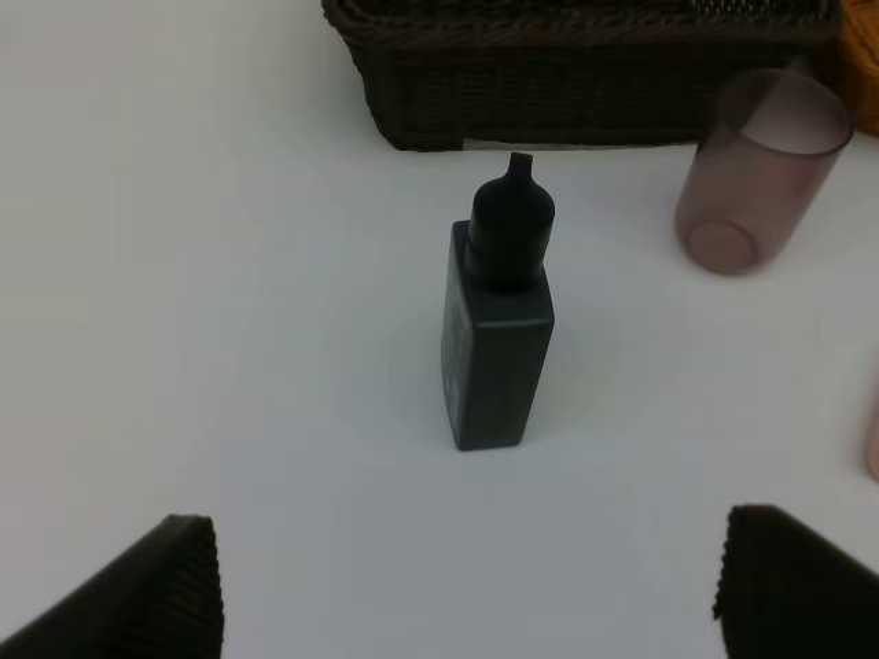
5 inches of clearance, enough for the mauve cup? True or false?
true
Out of the dark brown basket and the mauve cup, which is closer in?
the mauve cup
How far apart are the upright dark green pump bottle at [497, 323] and the dark brown basket at [577, 83] in real space, point to point?
about 9.0 inches
Guess the length of the mauve cup.
about 4.6 inches
